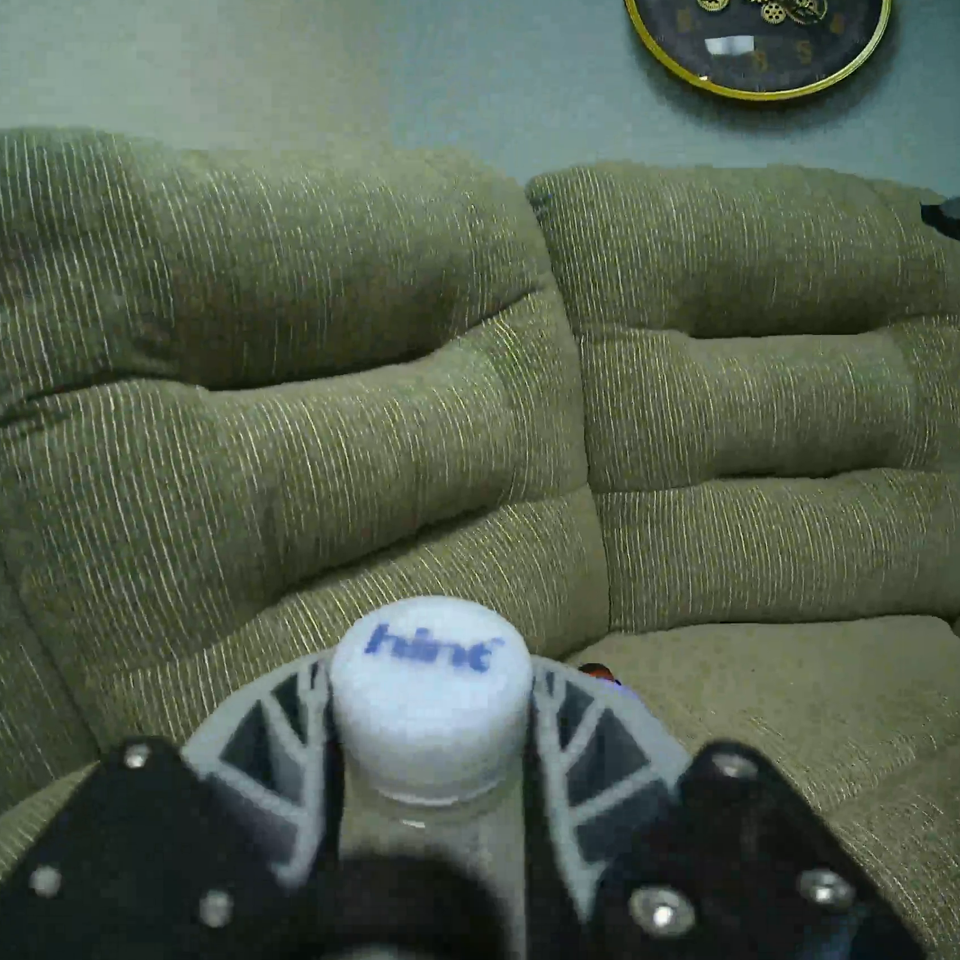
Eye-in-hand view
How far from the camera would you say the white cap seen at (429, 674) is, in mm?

Roughly 99 mm

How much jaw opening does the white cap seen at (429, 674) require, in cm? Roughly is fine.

Roughly 4 cm

